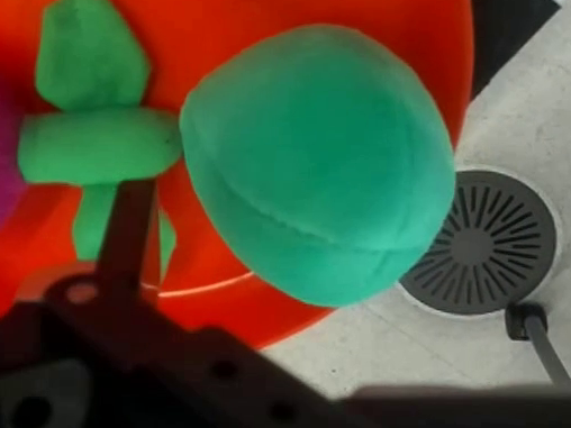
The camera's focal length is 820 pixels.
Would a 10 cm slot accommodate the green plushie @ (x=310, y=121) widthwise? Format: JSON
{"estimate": true}
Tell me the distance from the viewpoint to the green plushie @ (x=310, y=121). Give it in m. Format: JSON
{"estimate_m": 0.176}
